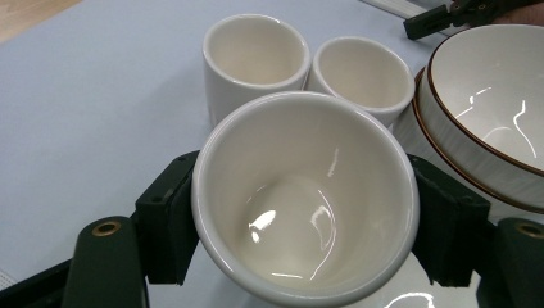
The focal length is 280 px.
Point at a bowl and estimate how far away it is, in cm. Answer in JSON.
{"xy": [304, 195], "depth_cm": 12.1}
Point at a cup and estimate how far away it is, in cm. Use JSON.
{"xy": [257, 59], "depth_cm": 19.6}
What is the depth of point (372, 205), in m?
0.094
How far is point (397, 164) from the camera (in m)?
0.086
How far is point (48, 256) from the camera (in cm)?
15.5
